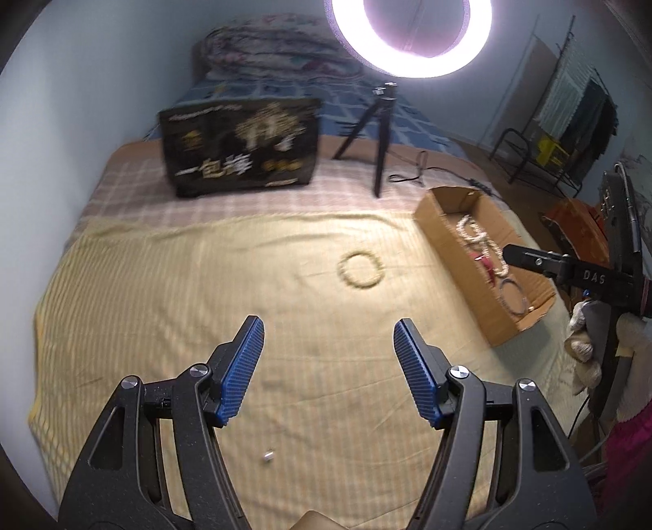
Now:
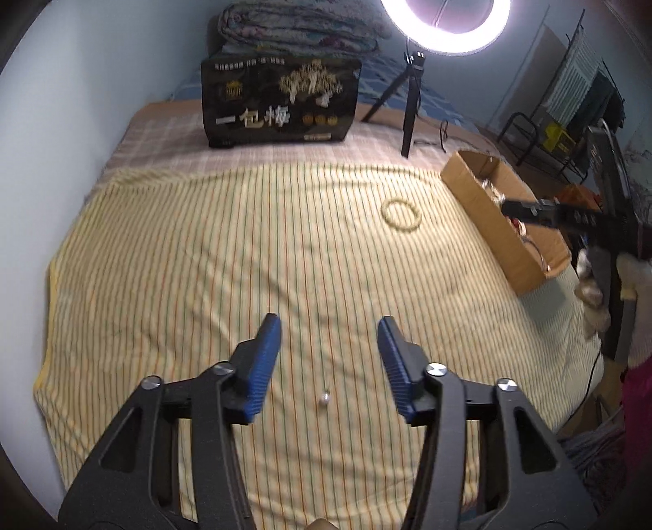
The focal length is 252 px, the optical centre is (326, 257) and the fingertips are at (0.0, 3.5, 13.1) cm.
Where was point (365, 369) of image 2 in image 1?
[308, 432]
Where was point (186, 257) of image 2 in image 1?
[147, 316]
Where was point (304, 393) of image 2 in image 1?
[249, 449]
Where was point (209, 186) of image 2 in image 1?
[170, 243]
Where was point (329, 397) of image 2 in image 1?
[273, 454]
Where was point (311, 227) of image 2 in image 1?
[263, 287]
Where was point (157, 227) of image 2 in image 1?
[123, 283]
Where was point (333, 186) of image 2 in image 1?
[290, 240]
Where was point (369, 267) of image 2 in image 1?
[319, 330]
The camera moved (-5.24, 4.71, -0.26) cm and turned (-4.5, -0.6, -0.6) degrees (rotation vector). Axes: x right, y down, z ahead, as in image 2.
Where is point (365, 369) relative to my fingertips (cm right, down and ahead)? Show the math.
In image 1: (308, 432)
Lens distortion: too large to triangulate
Depth by eye ≈ 21.3 cm
Right of the camera ≈ 3.6 cm
Down from the camera ≈ 10.3 cm
Offset = (right, down, depth) − fingertips = (3.6, 10.3, 21.3) − (0.0, 3.5, 13.1) = (3.6, 6.8, 8.2) cm
If I closed now, would that point be between the fingertips? no
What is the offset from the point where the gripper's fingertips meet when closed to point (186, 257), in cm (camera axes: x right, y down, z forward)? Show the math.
In image 1: (147, 316)
Lens distortion: too large to triangulate
Depth by eye ≈ 23.2 cm
Right of the camera ≈ -14.6 cm
Down from the camera ≈ 0.1 cm
Offset = (right, down, depth) − fingertips = (-14.6, 0.1, 23.2) − (0.0, 3.5, 13.1) = (-14.6, -3.4, 10.1) cm
If I closed now, would that point be between the fingertips? no
